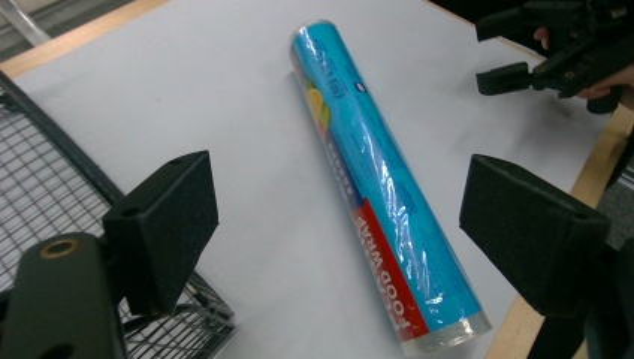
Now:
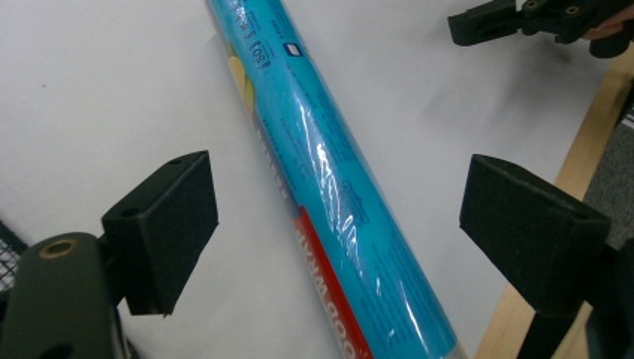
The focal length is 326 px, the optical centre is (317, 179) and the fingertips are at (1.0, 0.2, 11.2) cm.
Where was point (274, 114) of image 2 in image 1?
[346, 131]
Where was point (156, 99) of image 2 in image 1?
[242, 116]
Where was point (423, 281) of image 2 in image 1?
[455, 260]
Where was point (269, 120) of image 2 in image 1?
[341, 135]
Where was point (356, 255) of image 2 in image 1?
[407, 233]
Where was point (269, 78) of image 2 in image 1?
[343, 105]
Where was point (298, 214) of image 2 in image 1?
[360, 204]
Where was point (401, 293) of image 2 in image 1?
[441, 264]
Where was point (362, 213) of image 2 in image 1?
[412, 204]
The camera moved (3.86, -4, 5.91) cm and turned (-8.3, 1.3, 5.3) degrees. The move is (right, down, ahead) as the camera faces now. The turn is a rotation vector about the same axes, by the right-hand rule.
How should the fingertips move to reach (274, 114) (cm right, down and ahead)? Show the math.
Match in image 1: (346, 131)
Lens distortion: small
Without the rotation = (346, 131) rotated by (8.3, -1.3, -5.3) degrees = (332, 79)
Disparity in x = 332 - 274 = 58 px
Pixels from centre = 332 - 317 = 15 px
Depth = (focal length * move right - pixels from centre * move ahead) / disparity = (326 * 3.86 - 15 * 5.91) / 58 = (1258.36 - 88.65) / 58 = 1169.71 / 58 = 20.2 cm
Right of the camera = (x - centre x) * depth / focal length = (274 - 317) * 20.2 / 326 = -2.7 cm
Down from the camera = (y - centre y) * depth / focal length = (114 - 179) * 20.2 / 326 = -4.0 cm
From the fingertips = (right, down, depth) - fingertips = (-2.7, -4.0, 20.2) - (1.0, 0.2, 11.2) = (-3.7, -4.2, 9.0) cm
Is that point where the fingertips would close? no
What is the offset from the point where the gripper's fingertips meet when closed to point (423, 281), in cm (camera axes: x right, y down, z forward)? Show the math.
Match in image 1: (455, 260)
Lens distortion: small
Without the rotation = (455, 260) rotated by (8.3, -1.3, -5.3) degrees = (448, 199)
Disparity in y = 199 - 281 = -82 px
Pixels from centre = 199 - 179 = 20 px
Depth = (focal length * move down - pixels from centre * move ahead) / disparity = (326 * (-4) - 20 * 5.91) / (-82) = (-1304 - 118.2) / (-82) = -1422.2 / (-82) = 17.3 cm
Right of the camera = (x - centre x) * depth / focal length = (423 - 317) * 17.3 / 326 = 5.6 cm
Down from the camera = (y - centre y) * depth / focal length = (281 - 179) * 17.3 / 326 = 5.4 cm
From the fingertips = (right, down, depth) - fingertips = (5.6, 5.4, 17.3) - (1.0, 0.2, 11.2) = (4.6, 5.2, 6.1) cm
Is that point where the fingertips would close? no
